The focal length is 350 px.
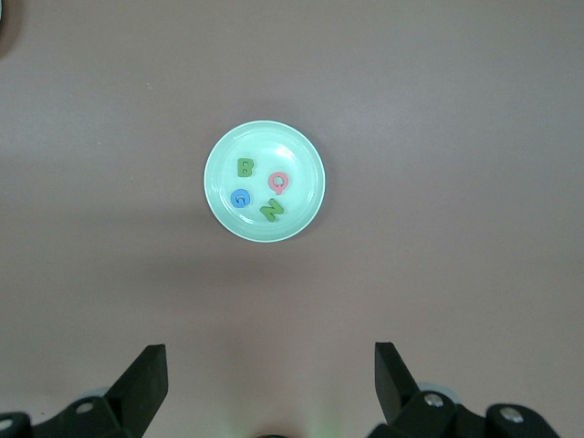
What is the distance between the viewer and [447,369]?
0.650 m

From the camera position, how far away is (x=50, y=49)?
0.573 m

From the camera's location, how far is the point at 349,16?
552 millimetres

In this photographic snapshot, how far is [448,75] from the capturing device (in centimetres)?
56.3

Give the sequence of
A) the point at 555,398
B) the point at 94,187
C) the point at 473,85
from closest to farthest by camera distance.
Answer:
the point at 473,85, the point at 94,187, the point at 555,398

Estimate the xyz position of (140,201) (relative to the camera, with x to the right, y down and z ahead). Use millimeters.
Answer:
(-268, -33, 612)

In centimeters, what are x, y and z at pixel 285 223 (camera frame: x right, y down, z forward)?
(-1.5, 0.4, 60.3)

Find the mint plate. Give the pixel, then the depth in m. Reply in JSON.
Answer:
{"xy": [297, 151], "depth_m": 0.585}

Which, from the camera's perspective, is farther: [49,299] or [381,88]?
[49,299]

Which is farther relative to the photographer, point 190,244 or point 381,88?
point 190,244

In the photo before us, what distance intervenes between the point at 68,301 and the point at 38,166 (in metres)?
0.248

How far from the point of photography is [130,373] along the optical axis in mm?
123

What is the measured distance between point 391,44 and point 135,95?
1.396 feet

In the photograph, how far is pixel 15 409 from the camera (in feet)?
2.252

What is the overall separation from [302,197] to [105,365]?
19.43 inches

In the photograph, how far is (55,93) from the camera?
58.4cm

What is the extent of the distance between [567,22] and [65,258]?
0.923 meters

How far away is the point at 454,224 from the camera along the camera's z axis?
0.604 metres
